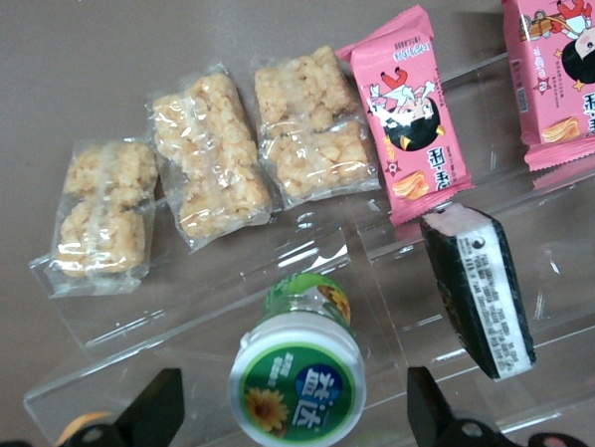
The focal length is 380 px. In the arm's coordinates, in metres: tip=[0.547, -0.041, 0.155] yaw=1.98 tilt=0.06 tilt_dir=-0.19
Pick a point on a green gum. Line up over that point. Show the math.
Green gum: pixel (296, 382)
Going straight down, the gripper lands at: (298, 371)
Error right in the picture: about 0.000 m
Error up in the picture: about -0.001 m
Picture right, in the arm's axes = (cos(yaw), sin(yaw)) = (cos(1.98), sin(1.98)) = (-0.398, 0.917)
Picture up, in the arm's axes = (-sin(yaw), cos(yaw)) = (-0.917, -0.398)
Move = error right * picture right + error up * picture up = 0.000 * (-0.398, 0.917) + (-0.001) * (-0.917, -0.398) = (0.001, 0.000) m
Goal = tip + move = (0.547, -0.041) + (0.001, 0.000) = (0.548, -0.041) m
Distance to move = sqrt(0.001^2 + 0.000^2) = 0.001 m
Lined up before the move (within 0.02 m)? 0.001 < 0.02, so yes
